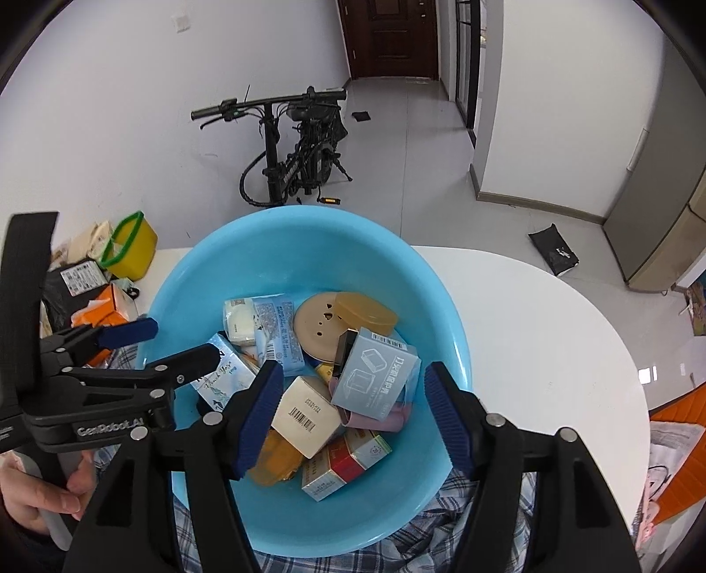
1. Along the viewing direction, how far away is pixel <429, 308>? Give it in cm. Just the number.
18.7
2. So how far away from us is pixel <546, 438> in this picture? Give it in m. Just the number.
0.063
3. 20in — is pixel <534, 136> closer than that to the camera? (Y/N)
N
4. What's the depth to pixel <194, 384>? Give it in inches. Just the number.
8.5
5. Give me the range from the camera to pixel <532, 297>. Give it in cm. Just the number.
32.3
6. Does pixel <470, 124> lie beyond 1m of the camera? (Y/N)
Y
